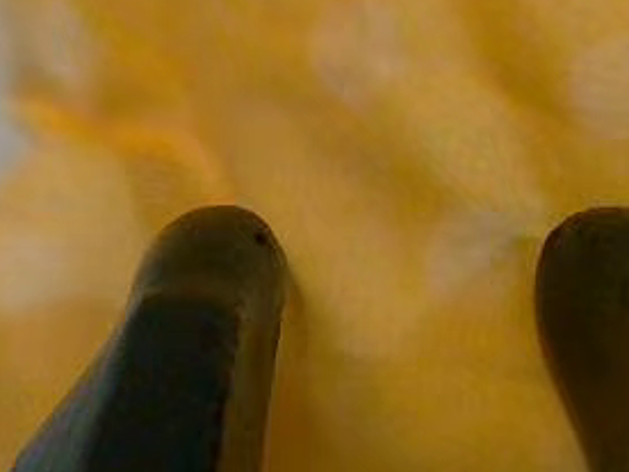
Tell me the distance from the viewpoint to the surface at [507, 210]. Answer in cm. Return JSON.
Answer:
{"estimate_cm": 11}
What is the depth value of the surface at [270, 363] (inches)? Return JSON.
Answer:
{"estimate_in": 4}
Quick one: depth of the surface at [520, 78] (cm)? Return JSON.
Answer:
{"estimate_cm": 11}
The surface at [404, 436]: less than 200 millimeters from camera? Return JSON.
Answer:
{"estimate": true}
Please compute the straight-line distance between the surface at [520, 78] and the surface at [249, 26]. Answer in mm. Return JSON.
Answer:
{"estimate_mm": 37}
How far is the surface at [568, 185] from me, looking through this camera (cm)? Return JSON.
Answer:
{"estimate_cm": 11}
